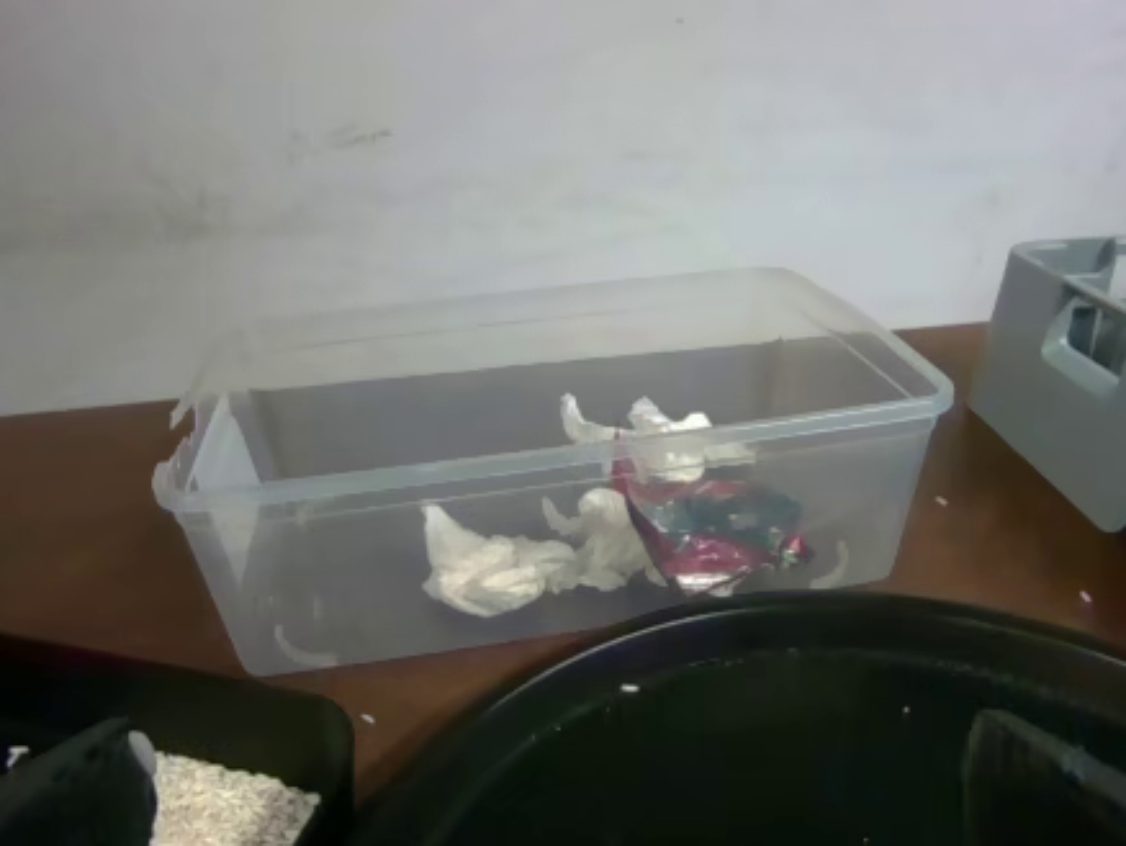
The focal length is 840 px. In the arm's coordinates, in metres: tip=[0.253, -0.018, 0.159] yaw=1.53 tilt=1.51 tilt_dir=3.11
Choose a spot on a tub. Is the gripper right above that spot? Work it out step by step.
Tub: at (561, 464)
Spot straight below the gripper: below the image
Error right in the image ≈ -0.004 m
Error up in the image ≈ 0.202 m
Image right, in the arm's axes = (cos(yaw), sin(yaw)) = (cos(1.53), sin(1.53)) = (0.041, 0.999)
Image up, in the arm's axes = (-sin(yaw), cos(yaw)) = (-0.999, 0.041)
Move = error right × image right + error up × image up = -0.004 × (0.041, 0.999) + 0.202 × (-0.999, 0.041) = (-0.202, 0.004) m
Target = tip + move = (0.253, -0.018) + (-0.202, 0.004) = (0.051, -0.014) m
Distance to move = √((-0.202)² + 0.004²) = 0.202 m
Lined up (within 0.02 m)? 0.202 ≥ 0.02, so no
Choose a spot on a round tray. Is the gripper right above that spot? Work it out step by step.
Round tray: at (769, 770)
Spot straight below the gripper: below the image
Error right in the image ≈ 0.066 m
Error up in the image ≈ 0.138 m
Image right, in the arm's axes = (cos(yaw), sin(yaw)) = (cos(1.53), sin(1.53)) = (0.041, 0.999)
Image up, in the arm's axes = (-sin(yaw), cos(yaw)) = (-0.999, 0.041)
Move = error right × image right + error up × image up = 0.066 × (0.041, 0.999) + 0.138 × (-0.999, 0.041) = (-0.135, 0.072) m
Target = tip + move = (0.253, -0.018) + (-0.135, 0.072) = (0.118, 0.054) m
Distance to move = √((-0.135)² + 0.072²) = 0.153 m
Lined up (within 0.02 m)? 0.153 ≥ 0.02, so no
